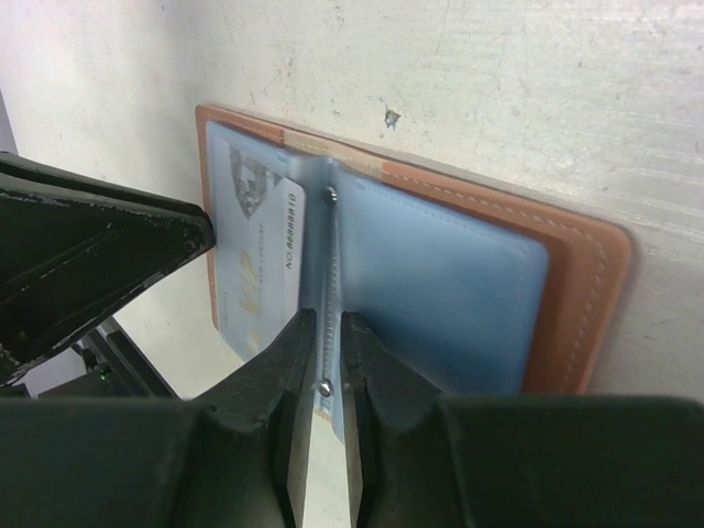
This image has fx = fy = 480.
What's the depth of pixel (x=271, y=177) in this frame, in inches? Looks like 5.8 inches.
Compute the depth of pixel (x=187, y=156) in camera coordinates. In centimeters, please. The depth is 21.0 centimeters.
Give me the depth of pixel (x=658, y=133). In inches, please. The depth is 3.2 inches.
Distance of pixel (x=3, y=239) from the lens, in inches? Maybe 5.8 inches.
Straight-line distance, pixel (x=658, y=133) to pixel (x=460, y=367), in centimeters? Roughly 6.5 centimeters.
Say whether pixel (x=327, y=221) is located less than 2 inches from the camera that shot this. no
